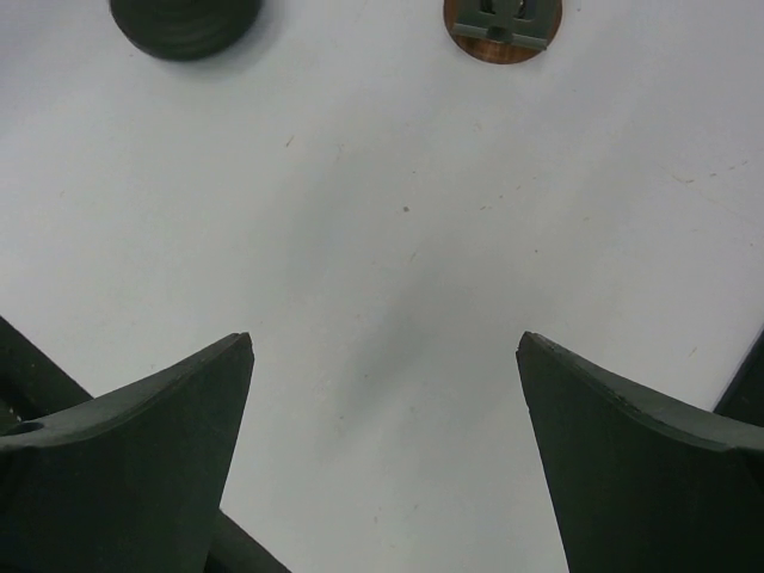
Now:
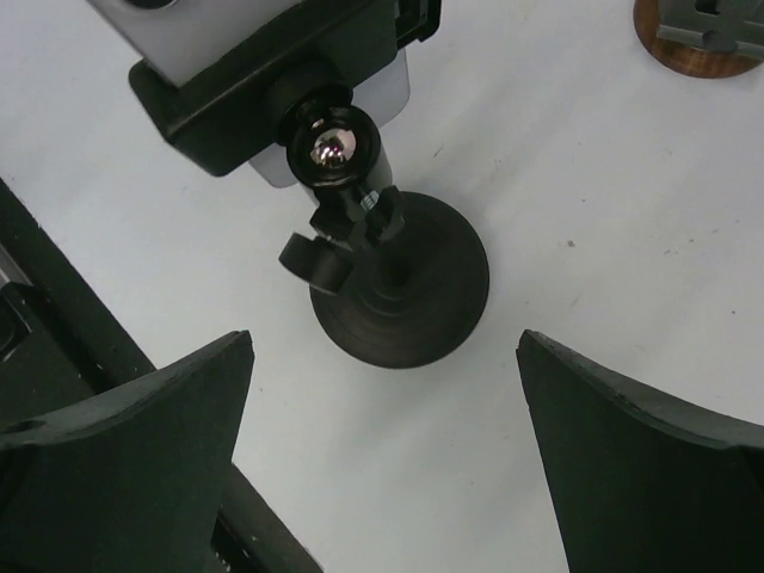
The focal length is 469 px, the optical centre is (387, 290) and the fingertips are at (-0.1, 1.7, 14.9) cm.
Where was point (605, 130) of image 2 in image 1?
[428, 111]
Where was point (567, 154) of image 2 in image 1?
[398, 134]
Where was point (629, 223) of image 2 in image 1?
[451, 187]
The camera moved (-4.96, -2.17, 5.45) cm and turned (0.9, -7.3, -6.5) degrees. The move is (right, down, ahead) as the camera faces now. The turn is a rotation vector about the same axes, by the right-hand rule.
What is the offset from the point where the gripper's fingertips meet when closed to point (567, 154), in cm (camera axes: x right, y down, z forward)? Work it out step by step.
Same point in image 1: (398, 134)
Lens distortion: small
Without the rotation = (398, 134) rotated by (-0.9, 7.3, 6.5) degrees = (475, 146)
Disparity in x = 475 − 567 = -92 px
Pixels from centre = 475 − 387 = 88 px
Depth = (focal length × move right − pixels from centre × move ahead) / disparity = (469 × (-4.96) − 88 × 5.45) / (-92) = (-2326.24 − 479.6) / (-92) = -2805.84 / (-92) = 30.5 cm
Right of the camera = (x − centre x) × depth / focal length = (567 − 387) × 30.5 / 469 = 11.7 cm
Down from the camera = (y − centre y) × depth / focal length = (154 − 290) × 30.5 / 469 = -8.8 cm
Offset = (right, down, depth) − fingertips = (11.7, -8.8, 30.5) − (-0.1, 1.7, 14.9) = (11.8, -10.5, 15.6) cm
Between the fingers? no
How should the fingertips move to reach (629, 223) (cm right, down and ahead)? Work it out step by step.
Same point in image 1: (451, 187)
Lens distortion: small
Without the rotation = (451, 187) rotated by (-0.9, 7.3, 6.5) degrees = (524, 203)
Disparity in x = 524 − 629 = -105 px
Pixels from centre = 524 − 387 = 137 px
Depth = (focal length × move right − pixels from centre × move ahead) / disparity = (469 × (-4.96) − 137 × 5.45) / (-105) = (-2326.24 − 746.65) / (-105) = -3072.89 / (-105) = 29.3 cm
Right of the camera ≈ 15.3 cm
Down from the camera ≈ -4.2 cm
Offset = (right, down, depth) − fingertips = (15.3, -4.2, 29.3) − (-0.1, 1.7, 14.9) = (15.4, -5.9, 14.4) cm
Between the fingers? no
